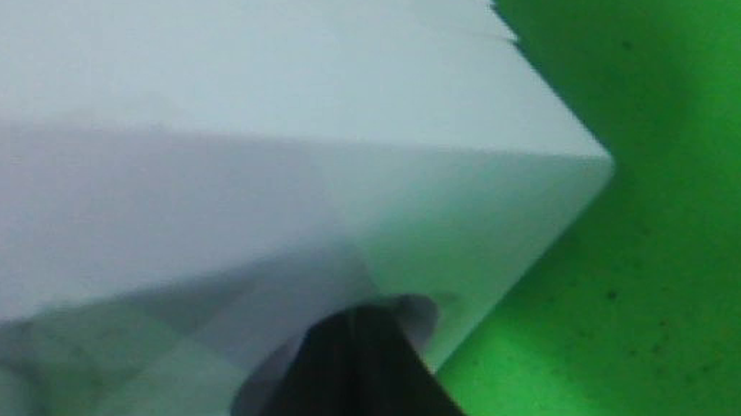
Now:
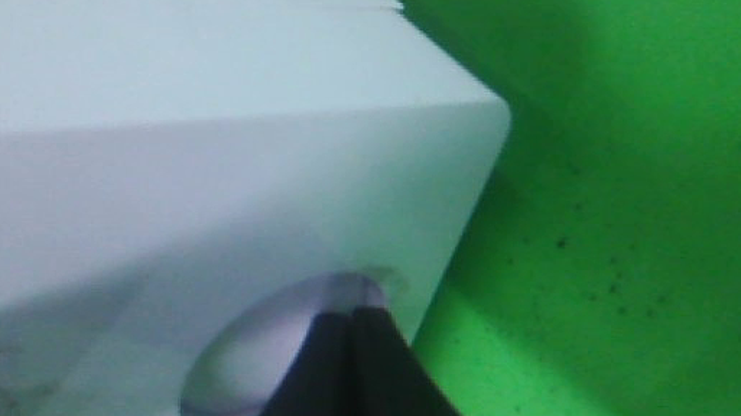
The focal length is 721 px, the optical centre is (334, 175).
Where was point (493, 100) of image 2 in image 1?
[601, 157]
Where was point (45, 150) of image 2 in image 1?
[215, 159]
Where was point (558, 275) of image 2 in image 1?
[600, 323]
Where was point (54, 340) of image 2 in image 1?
[156, 328]
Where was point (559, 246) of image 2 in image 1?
[608, 296]
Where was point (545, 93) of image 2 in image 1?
[627, 147]
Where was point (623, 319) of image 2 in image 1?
[659, 380]
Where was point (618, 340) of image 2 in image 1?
[650, 398]
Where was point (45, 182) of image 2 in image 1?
[205, 188]
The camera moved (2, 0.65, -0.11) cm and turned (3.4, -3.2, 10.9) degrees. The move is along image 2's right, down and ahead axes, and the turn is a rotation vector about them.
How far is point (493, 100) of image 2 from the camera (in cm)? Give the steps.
Same point in image 1: (601, 157)
Lens distortion: small
Corrected for the turn = (601, 157) rotated by (-3.4, 3.2, -10.9) degrees = (643, 145)
Parallax in x = 643 - 493 = 150 px
Pixels from centre = 643 - 334 = 309 px
Depth = (focal length * move right - pixels from centre * move ahead) / parallax = (721 * 2 - 309 * (-0.11)) / 150 = (1442 - (-33.99)) / 150 = 1475.99 / 150 = 9.8 cm
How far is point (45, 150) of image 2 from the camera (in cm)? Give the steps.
Same point in image 1: (215, 159)
Lens distortion: small
Corrected for the turn = (215, 159) rotated by (-3.4, 3.2, -10.9) degrees = (259, 220)
Parallax in x = 259 - 45 = 214 px
Pixels from centre = 259 - 334 = -75 px
Depth = (focal length * move right - pixels from centre * move ahead) / parallax = (721 * 2 - (-75) * (-0.11)) / 214 = (1442 - 8.25) / 214 = 1433.75 / 214 = 6.7 cm
